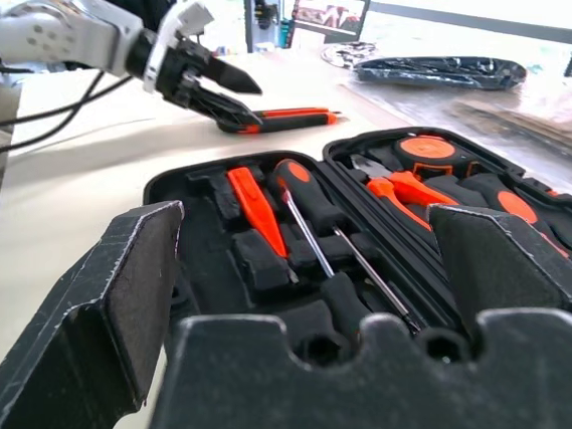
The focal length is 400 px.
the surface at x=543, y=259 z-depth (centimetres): 6.5
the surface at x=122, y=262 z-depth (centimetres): 6.5
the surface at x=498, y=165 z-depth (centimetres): 34.6
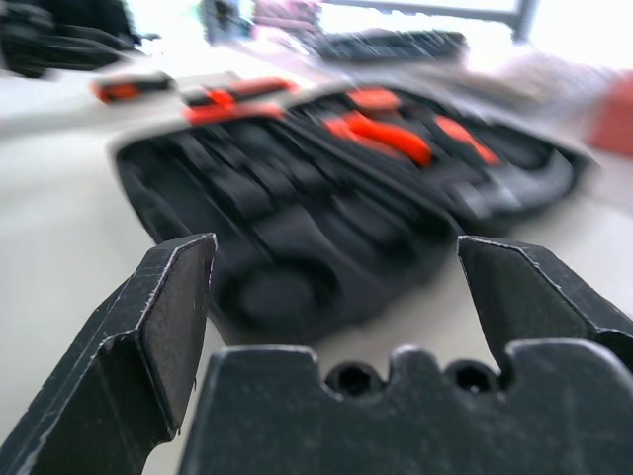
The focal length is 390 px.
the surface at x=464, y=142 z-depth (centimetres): 30.2
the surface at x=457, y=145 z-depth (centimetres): 30.0
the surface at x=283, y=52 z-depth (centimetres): 69.1
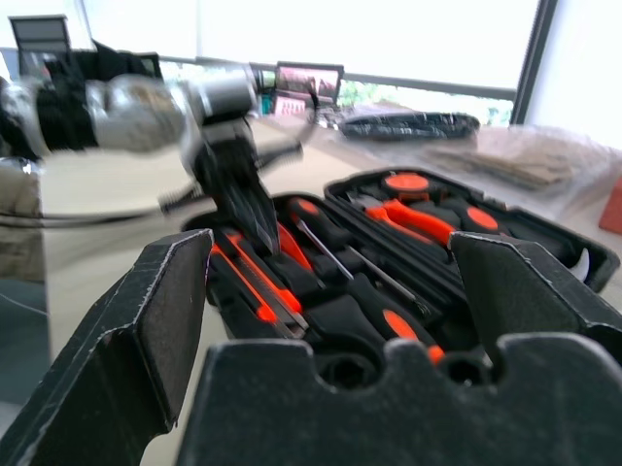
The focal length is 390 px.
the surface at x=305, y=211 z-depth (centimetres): 36.6
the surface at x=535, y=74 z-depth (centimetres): 91.2
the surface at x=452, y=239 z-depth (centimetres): 10.5
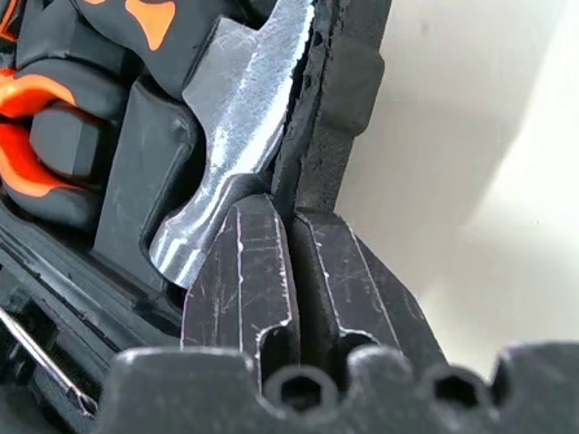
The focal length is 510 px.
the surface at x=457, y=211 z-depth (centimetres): 13.1
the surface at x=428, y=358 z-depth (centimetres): 6.3
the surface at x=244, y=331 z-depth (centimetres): 6.1
